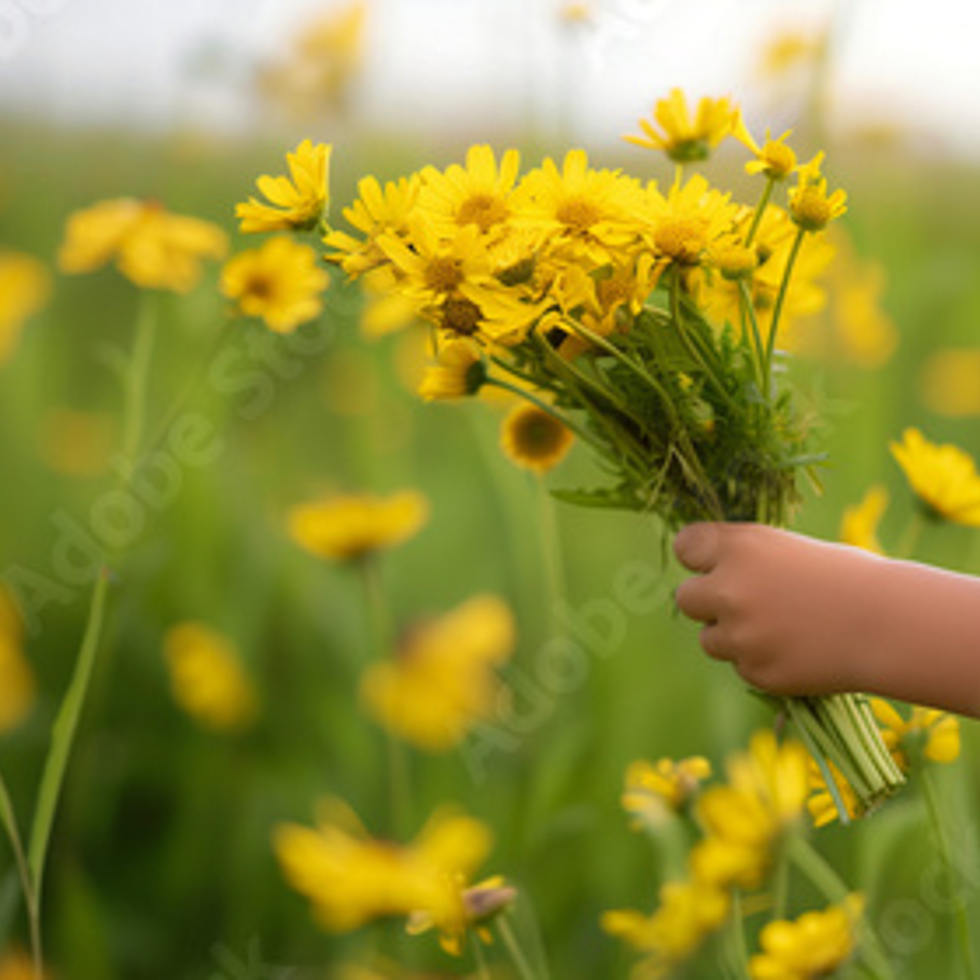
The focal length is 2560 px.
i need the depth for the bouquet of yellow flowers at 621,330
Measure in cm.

about 93 centimeters

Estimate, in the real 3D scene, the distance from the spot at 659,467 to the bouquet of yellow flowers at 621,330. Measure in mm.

about 55 millimeters

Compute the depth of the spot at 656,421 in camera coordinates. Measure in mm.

about 941 millimeters

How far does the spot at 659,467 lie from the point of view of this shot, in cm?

about 95 centimeters

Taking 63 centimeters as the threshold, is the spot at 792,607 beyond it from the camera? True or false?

true

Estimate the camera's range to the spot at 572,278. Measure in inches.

about 36 inches

